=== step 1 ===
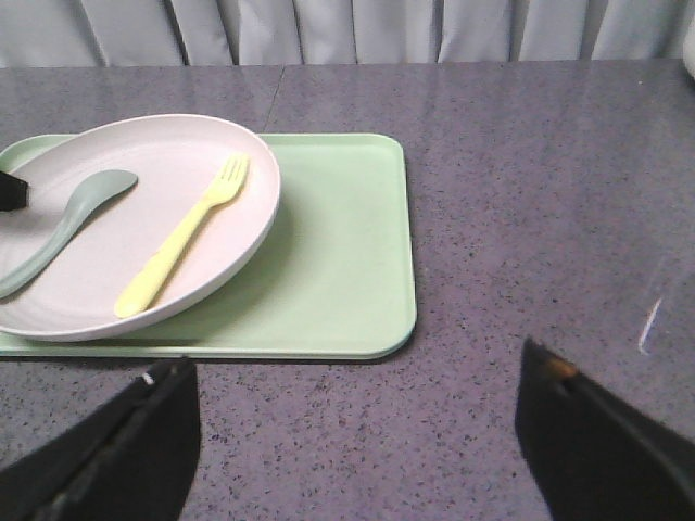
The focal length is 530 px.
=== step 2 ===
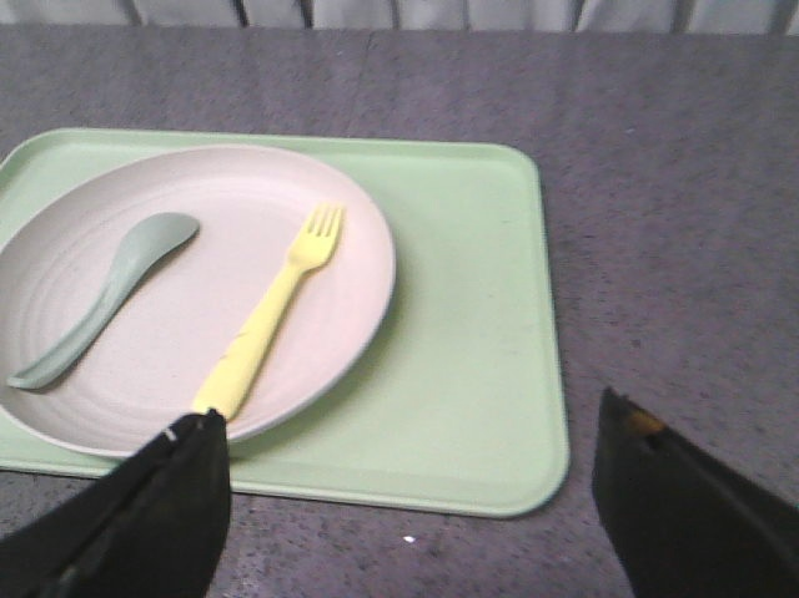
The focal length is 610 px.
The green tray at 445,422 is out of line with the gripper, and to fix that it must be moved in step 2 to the left.
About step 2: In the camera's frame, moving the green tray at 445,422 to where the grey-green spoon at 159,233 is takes 16.7 cm to the left, 9.8 cm up and 7.2 cm forward.
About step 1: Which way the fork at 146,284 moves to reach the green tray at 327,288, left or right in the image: right.
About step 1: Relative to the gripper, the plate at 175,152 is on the left.
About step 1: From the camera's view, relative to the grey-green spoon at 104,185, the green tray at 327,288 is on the right.
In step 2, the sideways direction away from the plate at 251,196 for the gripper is right.
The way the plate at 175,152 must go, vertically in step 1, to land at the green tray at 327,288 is down.
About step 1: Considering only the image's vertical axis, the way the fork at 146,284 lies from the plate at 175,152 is down.
